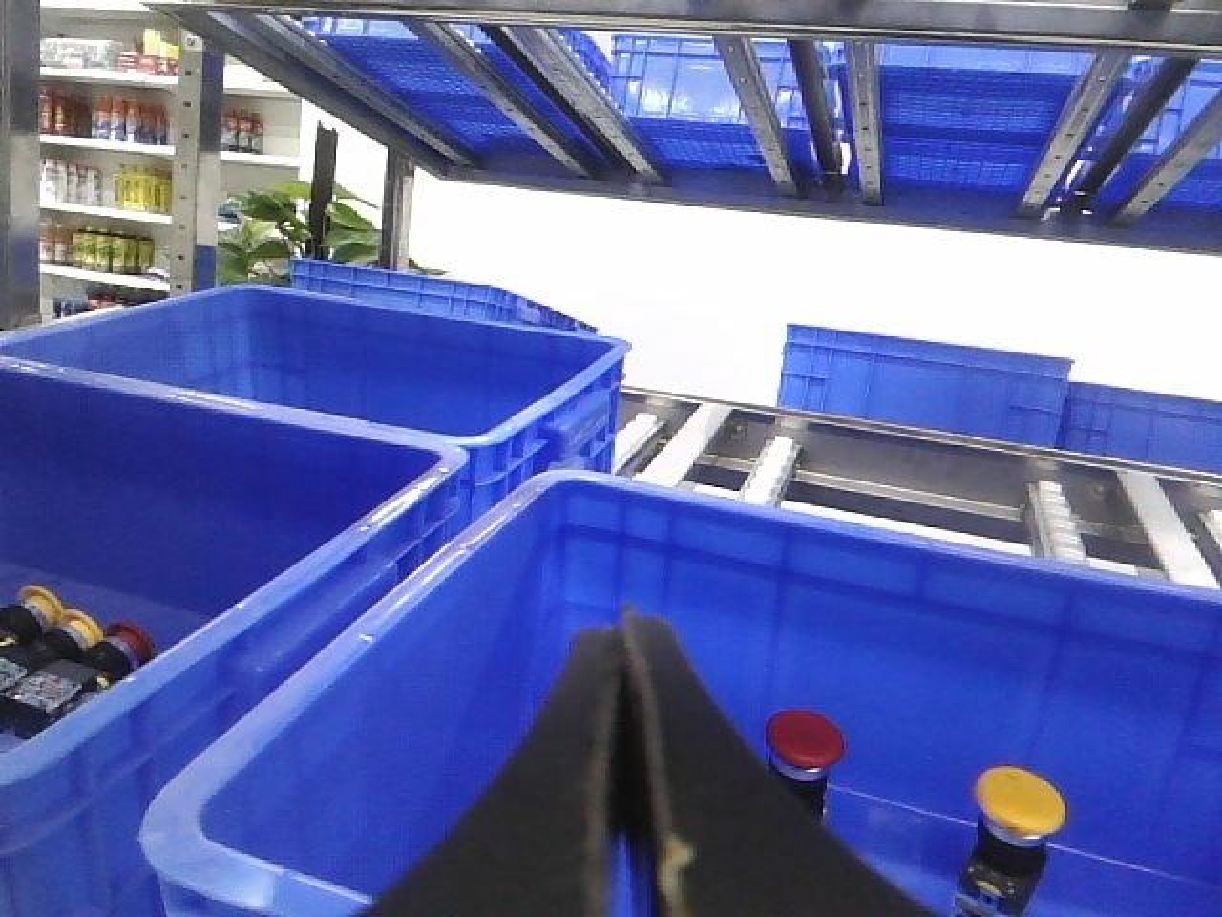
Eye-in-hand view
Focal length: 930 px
> Which sideways nudge to the red button at (804,736) is the risky one with the yellow button at (1016,797) nearby, right or left from the camera's view?
right
> For someone behind the camera facing the same way, is the red button at (804,736) on their left-hand side?
no
